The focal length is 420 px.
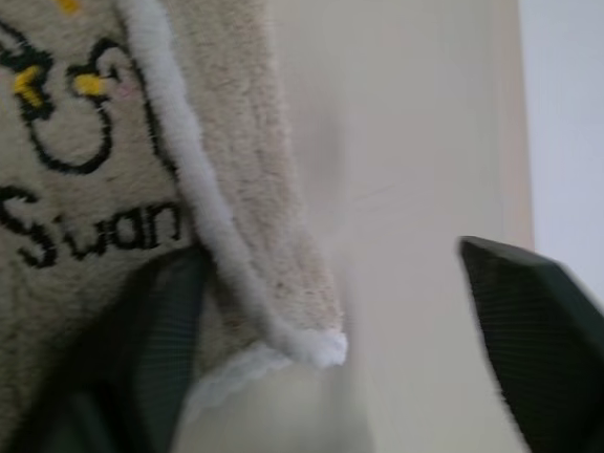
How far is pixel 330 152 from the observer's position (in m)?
0.143

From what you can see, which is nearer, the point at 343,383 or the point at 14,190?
the point at 14,190

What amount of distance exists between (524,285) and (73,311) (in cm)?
8.2

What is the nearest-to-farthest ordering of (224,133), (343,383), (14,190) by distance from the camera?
(14,190)
(224,133)
(343,383)

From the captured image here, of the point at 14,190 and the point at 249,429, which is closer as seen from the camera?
the point at 14,190

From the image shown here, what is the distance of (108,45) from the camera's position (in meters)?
0.083

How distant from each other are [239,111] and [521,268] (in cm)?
6.9

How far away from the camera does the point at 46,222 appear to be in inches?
2.86

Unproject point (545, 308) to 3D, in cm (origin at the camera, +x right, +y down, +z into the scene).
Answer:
(4.1, 1.4, 6.9)

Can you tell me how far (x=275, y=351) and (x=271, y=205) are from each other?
3.8 cm

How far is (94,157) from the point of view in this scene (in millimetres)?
80

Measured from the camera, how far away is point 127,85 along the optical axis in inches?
3.39

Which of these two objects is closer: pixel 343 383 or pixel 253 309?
pixel 253 309

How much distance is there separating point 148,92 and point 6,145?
0.096 feet

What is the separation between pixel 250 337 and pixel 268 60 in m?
0.072

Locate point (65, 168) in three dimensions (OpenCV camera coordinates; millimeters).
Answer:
(-44, -11, 76)

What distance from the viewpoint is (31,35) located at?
7.3cm

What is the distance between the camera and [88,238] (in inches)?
3.08

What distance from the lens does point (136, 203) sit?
0.283ft

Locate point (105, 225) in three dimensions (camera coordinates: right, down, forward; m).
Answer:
(-0.039, 0.000, 0.081)

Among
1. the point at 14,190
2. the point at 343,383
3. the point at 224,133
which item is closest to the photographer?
the point at 14,190

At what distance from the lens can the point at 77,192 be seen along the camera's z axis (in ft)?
0.254

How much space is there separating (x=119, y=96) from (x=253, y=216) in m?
0.039
